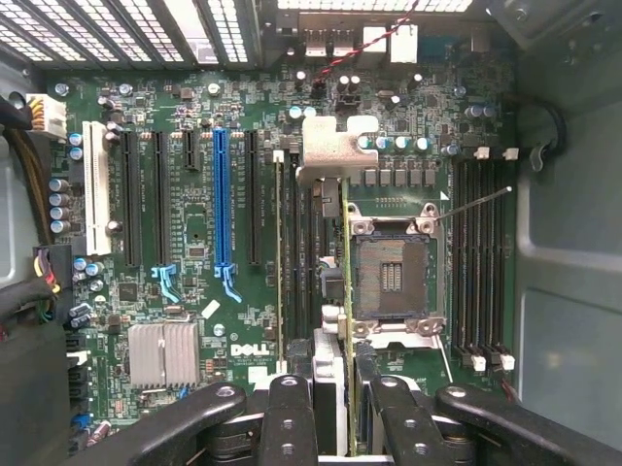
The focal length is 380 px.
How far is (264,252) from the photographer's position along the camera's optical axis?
0.265m

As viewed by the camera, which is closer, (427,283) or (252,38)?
(252,38)

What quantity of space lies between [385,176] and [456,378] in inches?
6.14

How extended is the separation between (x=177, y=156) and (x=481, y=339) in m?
0.249

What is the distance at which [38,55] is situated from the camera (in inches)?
9.17

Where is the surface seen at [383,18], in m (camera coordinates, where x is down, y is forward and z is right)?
(-0.135, 0.233, 0.045)

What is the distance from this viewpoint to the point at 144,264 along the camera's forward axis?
261 millimetres

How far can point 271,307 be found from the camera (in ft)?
0.877

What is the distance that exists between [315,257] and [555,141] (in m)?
0.171

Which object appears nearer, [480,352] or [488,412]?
[488,412]

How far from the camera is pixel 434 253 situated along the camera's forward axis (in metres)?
0.272

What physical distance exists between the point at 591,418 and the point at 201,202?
26.8 cm

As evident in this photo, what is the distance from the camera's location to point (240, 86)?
26.1cm

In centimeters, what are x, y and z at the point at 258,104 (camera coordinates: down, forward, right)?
(-9.2, 26.2, -3.6)

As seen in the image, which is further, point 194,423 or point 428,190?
point 428,190

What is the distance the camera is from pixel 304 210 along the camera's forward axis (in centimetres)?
26.3

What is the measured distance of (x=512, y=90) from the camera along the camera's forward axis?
0.271 metres
